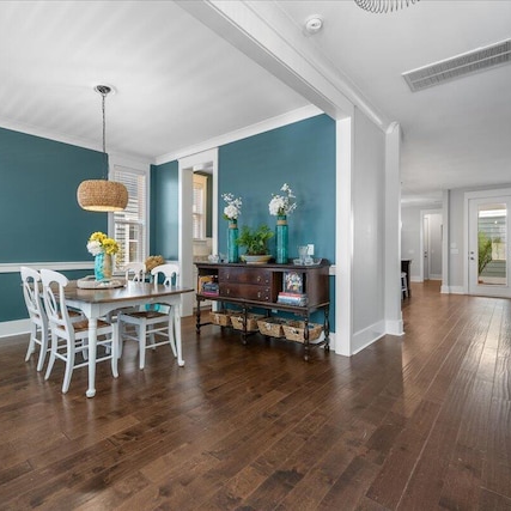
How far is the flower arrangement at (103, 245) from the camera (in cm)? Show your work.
Edge pixels: (86, 245), (119, 245)
True size ~ 32.9 cm
Size in the image = 119 - 86 = 33 px
Focal length ~ 330 px
Depth = focal length * true size / size in the image = 330 * 32.9 / 33 = 329.0 cm
